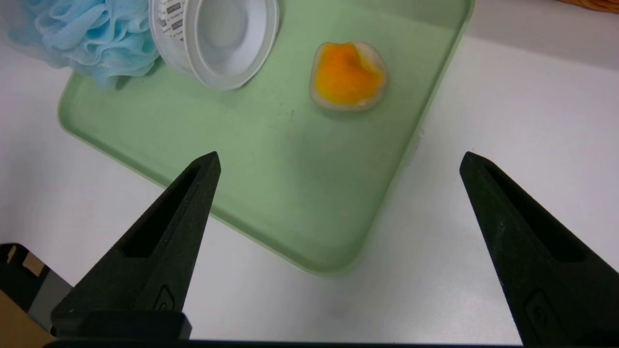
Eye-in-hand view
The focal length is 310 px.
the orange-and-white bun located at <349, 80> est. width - 60 mm
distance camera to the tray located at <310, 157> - 272 mm
